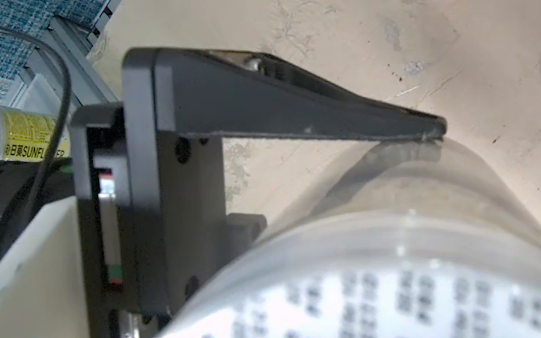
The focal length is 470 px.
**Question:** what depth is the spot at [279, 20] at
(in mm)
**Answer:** 493 millimeters

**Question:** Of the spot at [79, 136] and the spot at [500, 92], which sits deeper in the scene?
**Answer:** the spot at [500, 92]

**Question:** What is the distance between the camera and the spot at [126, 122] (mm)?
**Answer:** 139 millimeters

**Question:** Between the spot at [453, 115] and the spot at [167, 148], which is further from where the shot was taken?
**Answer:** the spot at [453, 115]

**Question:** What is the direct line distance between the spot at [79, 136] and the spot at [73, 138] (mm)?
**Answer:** 2 millimeters

